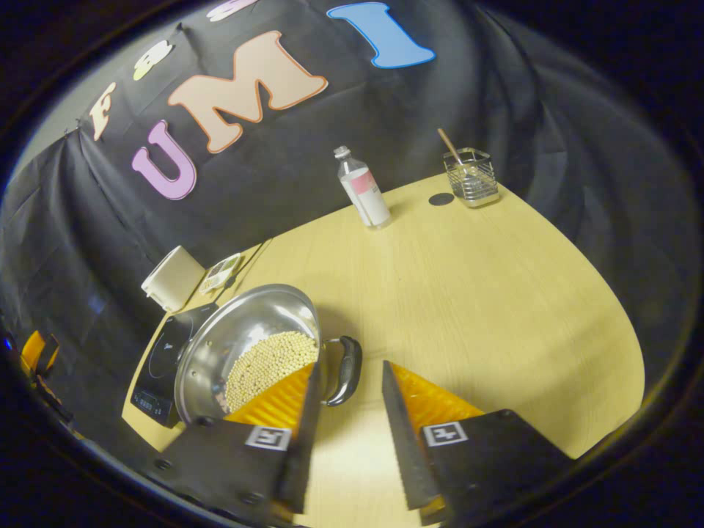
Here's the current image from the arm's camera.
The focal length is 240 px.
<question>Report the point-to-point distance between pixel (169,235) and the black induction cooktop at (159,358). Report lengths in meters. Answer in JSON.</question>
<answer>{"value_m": 0.619}</answer>
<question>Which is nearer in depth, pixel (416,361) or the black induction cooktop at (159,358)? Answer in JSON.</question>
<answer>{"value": "pixel (416,361)"}</answer>
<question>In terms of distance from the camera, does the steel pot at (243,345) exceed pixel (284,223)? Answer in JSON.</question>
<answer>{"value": false}</answer>
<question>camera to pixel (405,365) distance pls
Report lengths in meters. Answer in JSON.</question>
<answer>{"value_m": 0.232}</answer>
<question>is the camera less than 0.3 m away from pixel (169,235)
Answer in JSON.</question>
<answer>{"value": false}</answer>
